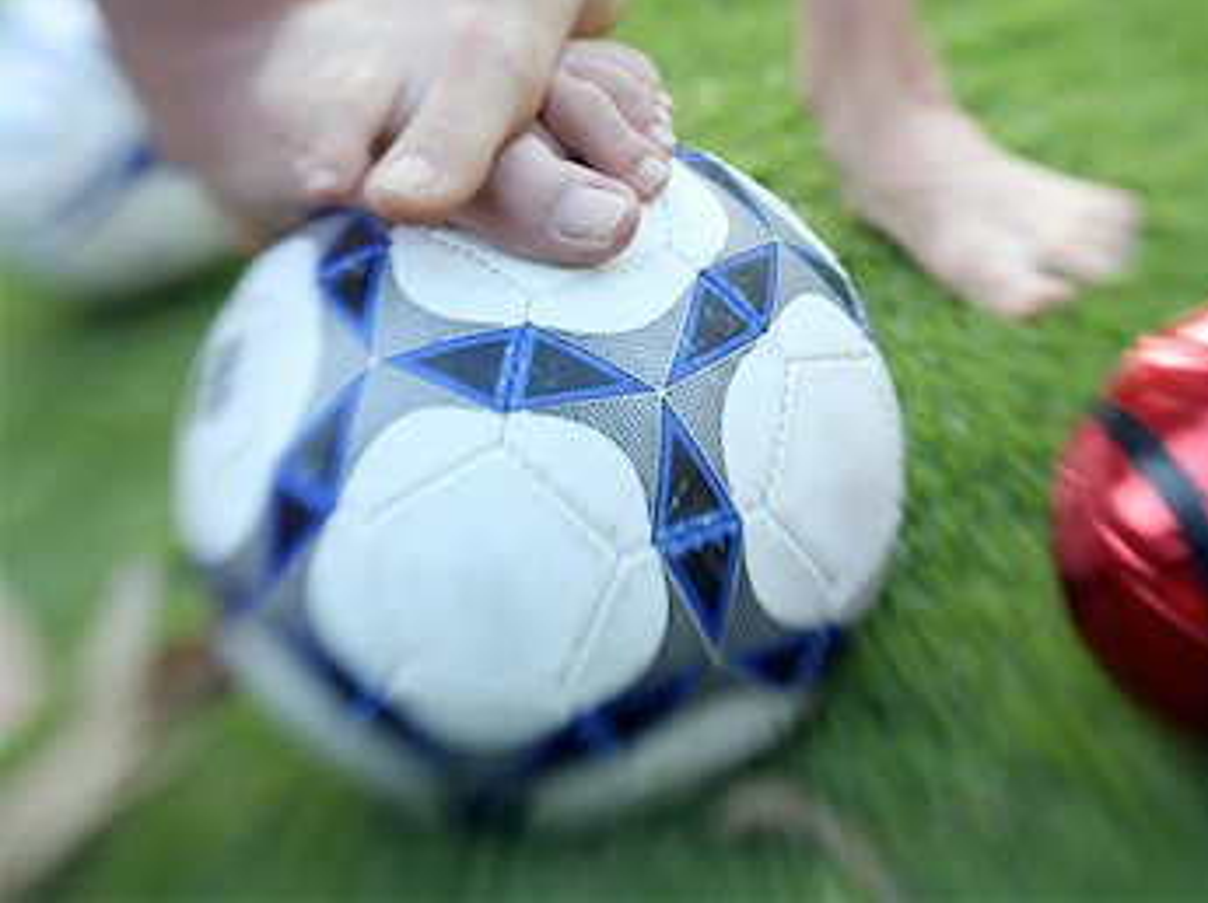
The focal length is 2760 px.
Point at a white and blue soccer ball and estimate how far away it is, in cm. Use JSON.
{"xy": [540, 495], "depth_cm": 83.6}
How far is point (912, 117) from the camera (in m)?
0.990
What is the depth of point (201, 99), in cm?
105.9
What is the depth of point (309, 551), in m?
0.877
